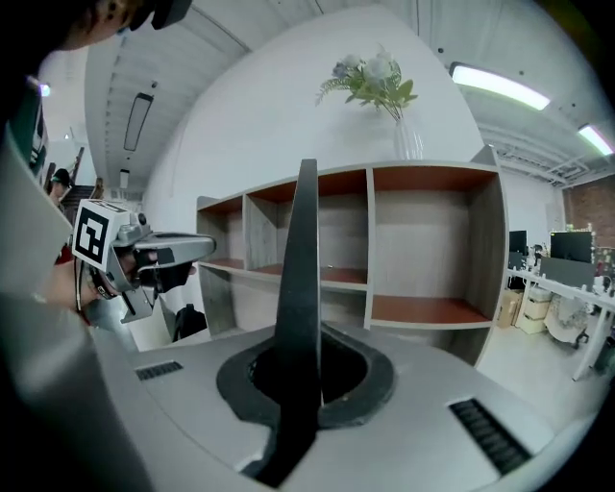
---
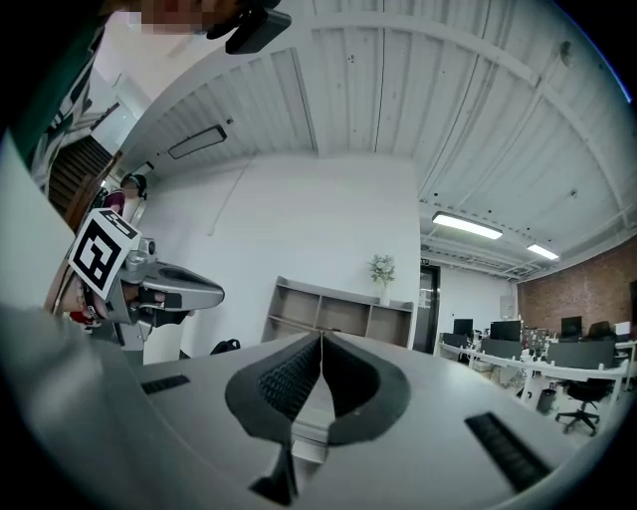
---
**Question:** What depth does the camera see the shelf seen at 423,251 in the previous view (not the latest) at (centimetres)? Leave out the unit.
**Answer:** 31.1

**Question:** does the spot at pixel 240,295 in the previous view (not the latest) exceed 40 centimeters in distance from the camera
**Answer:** yes

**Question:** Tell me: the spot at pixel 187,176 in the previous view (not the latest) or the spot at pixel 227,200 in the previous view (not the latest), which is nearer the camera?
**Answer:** spot at pixel 227,200 in the previous view (not the latest)

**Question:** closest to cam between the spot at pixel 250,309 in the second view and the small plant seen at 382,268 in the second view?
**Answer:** small plant seen at 382,268 in the second view

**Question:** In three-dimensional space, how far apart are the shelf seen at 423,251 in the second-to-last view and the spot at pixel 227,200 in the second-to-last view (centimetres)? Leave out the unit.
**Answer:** 58.6

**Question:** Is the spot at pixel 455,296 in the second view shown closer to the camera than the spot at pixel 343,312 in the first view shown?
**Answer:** no

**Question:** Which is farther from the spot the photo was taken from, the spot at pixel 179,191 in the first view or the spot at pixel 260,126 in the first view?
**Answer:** spot at pixel 179,191 in the first view

